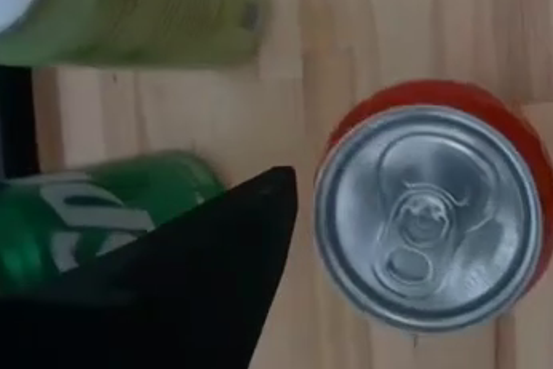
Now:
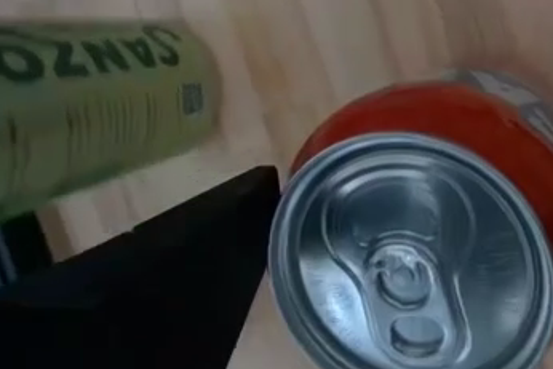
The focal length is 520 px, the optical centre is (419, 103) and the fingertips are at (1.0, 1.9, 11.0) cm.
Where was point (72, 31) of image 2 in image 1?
out of view
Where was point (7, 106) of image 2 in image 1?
out of view
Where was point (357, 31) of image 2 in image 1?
out of view
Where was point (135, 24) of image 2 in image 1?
out of view
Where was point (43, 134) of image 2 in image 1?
out of view
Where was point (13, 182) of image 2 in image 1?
[114, 30]
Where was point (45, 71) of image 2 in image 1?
out of view
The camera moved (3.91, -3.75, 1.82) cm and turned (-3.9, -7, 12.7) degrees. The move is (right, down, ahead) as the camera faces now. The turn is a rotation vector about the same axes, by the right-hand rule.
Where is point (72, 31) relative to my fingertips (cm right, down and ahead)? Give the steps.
Same point in image 1: out of view, so can't triangulate
Depth by eye ≈ 17.6 cm
Right of the camera ≈ -11.9 cm
Down from the camera ≈ -2.5 cm
Offset = (right, down, depth) − fingertips = (-11.9, -2.5, 17.6) − (1.0, 1.9, 11.0) = (-12.9, -4.4, 6.6) cm
Between the fingers? no
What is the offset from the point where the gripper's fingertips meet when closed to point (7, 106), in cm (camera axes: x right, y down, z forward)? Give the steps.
Same point in image 1: out of view, so can't triangulate
Depth by eye ≈ 14.2 cm
Right of the camera ≈ -11.4 cm
Down from the camera ≈ 0.1 cm
Offset = (right, down, depth) − fingertips = (-11.4, 0.1, 14.2) − (1.0, 1.9, 11.0) = (-12.4, -1.8, 3.2) cm
Between the fingers? no
